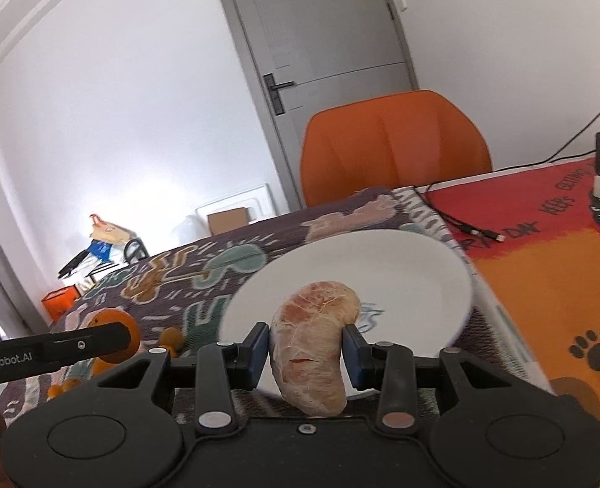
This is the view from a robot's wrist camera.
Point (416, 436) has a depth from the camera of 2.0 in.
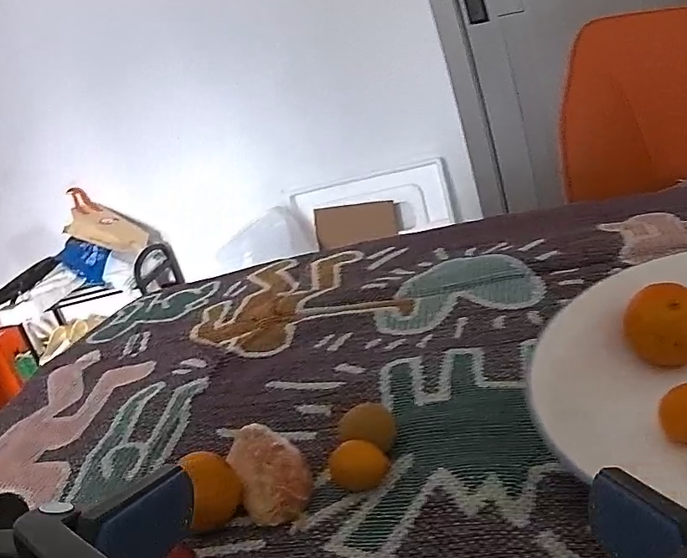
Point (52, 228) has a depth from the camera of 84.6 in.
